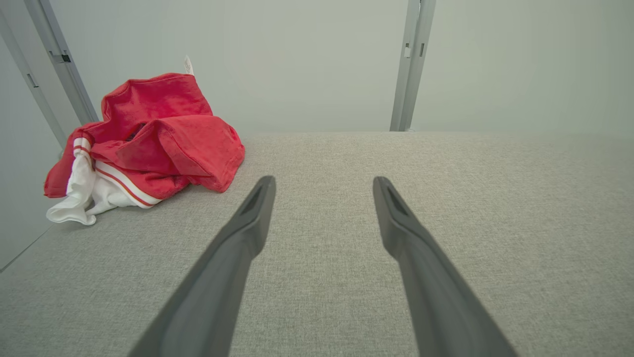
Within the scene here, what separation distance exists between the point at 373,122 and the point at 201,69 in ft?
1.67

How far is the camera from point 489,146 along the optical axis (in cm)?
41.2

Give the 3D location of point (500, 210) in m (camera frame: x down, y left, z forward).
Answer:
(0.048, -0.216, 0.277)

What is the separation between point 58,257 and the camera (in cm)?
22.4

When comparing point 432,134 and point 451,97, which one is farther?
point 451,97

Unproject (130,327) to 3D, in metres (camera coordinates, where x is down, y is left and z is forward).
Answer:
(0.117, 0.138, 0.172)

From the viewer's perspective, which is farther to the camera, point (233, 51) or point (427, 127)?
point (427, 127)

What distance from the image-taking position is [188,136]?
0.27 meters

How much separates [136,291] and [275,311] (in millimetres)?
118

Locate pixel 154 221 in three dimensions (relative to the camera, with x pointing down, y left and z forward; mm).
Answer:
(56, 175, 259)

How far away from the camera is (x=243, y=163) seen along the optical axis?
0.36 meters

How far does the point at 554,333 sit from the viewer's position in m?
0.16

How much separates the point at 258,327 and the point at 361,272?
0.308 feet

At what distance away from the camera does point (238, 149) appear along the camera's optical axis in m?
0.36

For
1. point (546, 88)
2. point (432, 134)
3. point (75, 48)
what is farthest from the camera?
point (546, 88)

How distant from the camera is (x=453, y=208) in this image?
282mm

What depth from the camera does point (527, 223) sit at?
25.7 cm

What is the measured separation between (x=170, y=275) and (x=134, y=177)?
13.1cm

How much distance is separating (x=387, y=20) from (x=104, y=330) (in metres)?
0.74

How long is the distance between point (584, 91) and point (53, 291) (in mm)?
1215

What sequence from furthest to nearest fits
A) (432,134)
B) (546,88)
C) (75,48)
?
(546,88)
(75,48)
(432,134)

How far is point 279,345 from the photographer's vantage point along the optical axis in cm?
16.5

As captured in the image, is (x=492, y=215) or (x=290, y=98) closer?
(x=492, y=215)
